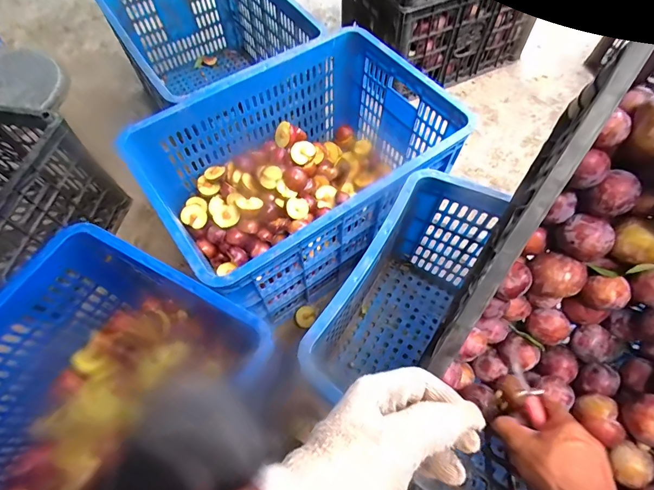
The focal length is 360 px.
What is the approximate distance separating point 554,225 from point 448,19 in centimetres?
75.8

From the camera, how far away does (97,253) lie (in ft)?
1.903

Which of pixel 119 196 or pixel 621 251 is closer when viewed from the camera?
pixel 621 251

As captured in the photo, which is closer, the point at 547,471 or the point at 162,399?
the point at 547,471

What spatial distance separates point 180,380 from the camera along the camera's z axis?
85.4cm

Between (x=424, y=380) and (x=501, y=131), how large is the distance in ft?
3.245

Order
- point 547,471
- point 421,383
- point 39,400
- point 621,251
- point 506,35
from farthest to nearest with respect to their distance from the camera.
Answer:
1. point 506,35
2. point 39,400
3. point 621,251
4. point 547,471
5. point 421,383

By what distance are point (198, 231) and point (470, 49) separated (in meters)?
0.946

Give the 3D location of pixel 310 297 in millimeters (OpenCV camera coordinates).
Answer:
(-35, 111, 763)

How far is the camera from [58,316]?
0.586 m

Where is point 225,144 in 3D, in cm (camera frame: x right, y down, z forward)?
(-22.3, -22.1, 80.3)

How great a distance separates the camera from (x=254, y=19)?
43.08 inches

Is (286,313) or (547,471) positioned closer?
(547,471)

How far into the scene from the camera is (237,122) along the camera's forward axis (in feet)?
2.588

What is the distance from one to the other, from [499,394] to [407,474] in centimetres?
34.9

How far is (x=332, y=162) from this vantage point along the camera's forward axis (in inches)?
36.94

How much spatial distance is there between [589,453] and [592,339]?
0.176m

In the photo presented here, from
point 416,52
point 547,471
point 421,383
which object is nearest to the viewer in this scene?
point 421,383

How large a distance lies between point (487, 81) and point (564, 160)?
102.6 cm

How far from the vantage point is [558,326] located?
19.66 inches

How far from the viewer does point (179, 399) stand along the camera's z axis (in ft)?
2.817

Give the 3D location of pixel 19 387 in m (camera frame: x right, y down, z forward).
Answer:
(-0.489, 0.227, 0.578)

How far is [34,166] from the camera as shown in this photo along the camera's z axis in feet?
2.115
